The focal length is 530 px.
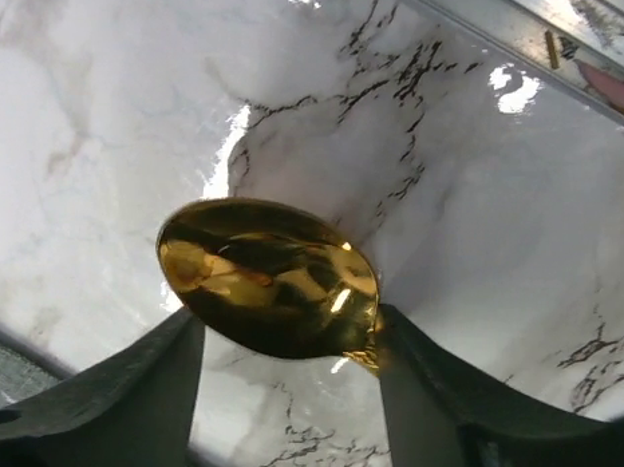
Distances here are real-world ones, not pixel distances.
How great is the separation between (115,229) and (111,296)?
24 millimetres

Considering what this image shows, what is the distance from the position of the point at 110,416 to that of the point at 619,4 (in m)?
0.125

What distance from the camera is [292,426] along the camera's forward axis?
0.178 m

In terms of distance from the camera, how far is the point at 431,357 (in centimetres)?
10.1

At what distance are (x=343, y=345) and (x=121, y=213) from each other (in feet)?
0.238

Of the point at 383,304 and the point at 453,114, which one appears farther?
the point at 383,304

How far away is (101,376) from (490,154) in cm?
9.8

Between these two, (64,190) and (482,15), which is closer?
(482,15)

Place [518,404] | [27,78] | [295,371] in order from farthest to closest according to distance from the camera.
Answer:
[295,371] → [27,78] → [518,404]

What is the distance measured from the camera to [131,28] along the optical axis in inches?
4.94

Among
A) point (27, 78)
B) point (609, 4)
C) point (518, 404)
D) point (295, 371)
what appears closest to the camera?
point (518, 404)

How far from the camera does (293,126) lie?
13.1 centimetres

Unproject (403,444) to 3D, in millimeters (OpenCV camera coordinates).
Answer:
(18, 42, 102)

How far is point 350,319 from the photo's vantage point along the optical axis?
13.9 centimetres

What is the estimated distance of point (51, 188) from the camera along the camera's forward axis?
14.8 centimetres

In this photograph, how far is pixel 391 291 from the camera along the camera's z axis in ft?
0.485

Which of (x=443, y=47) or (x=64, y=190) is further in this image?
(x=64, y=190)

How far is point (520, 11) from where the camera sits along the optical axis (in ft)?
0.375

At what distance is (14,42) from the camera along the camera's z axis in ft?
0.429

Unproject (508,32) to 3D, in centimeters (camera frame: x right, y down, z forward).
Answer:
(4.3, -4.4, 11.6)

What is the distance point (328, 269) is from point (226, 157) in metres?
0.039

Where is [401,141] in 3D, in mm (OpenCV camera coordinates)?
(22, -22, 129)

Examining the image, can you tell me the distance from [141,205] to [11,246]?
48 mm
